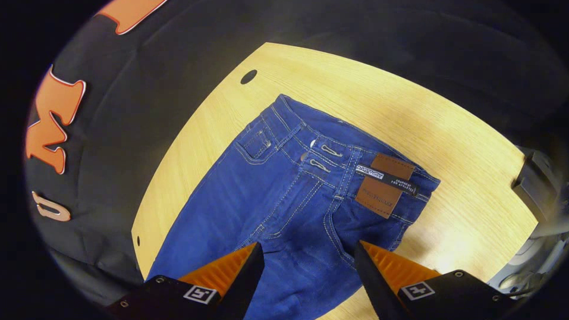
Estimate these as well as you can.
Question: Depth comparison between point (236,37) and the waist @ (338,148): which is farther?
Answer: Point (236,37)

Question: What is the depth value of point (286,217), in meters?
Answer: 0.193 m

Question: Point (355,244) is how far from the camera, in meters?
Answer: 0.142 m

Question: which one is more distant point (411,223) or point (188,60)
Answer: Point (188,60)

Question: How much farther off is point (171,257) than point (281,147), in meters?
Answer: 0.076 m

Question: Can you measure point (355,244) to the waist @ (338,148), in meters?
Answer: 0.106 m

